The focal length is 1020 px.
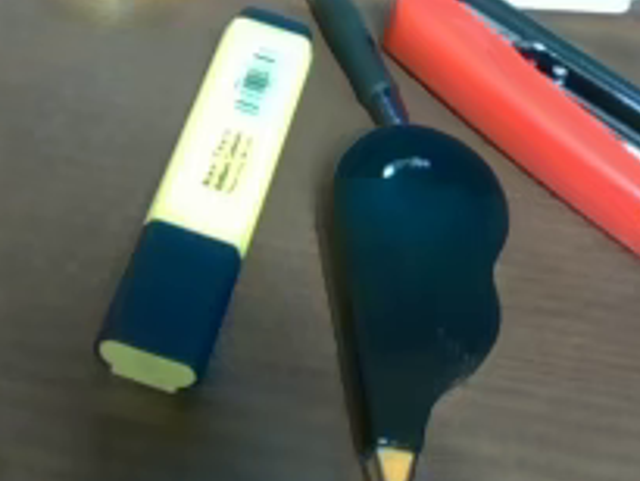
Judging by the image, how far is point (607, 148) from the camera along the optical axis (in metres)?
0.274

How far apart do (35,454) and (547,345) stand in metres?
0.126

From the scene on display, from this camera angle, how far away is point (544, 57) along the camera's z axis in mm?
290

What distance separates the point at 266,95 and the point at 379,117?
3.6cm

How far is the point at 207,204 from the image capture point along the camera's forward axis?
0.238 meters

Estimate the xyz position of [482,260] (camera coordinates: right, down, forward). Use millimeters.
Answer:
(39, 4, 250)

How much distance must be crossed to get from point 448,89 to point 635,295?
0.243 ft

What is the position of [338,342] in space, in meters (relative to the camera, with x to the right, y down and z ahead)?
(0.004, 0.023, 0.246)

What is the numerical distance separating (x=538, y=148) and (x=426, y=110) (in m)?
0.034

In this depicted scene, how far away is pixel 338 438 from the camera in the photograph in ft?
0.763

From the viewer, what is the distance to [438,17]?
283mm

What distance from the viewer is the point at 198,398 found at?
0.229m

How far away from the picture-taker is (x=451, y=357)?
236 mm

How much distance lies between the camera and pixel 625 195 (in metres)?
0.272

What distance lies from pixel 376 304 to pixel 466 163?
48mm

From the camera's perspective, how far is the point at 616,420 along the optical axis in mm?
253

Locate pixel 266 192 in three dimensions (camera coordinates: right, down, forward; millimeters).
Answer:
(-13, -12, 246)
